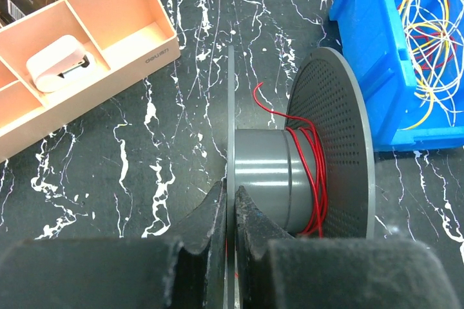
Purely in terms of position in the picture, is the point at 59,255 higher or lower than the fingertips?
Lower

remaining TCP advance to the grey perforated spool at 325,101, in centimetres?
~5.8 cm

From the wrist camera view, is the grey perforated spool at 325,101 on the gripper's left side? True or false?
False

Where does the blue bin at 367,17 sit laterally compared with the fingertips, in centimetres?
Right by 14.4 cm

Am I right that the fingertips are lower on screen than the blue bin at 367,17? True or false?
True

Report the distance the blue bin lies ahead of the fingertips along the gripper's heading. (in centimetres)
~22.2 cm

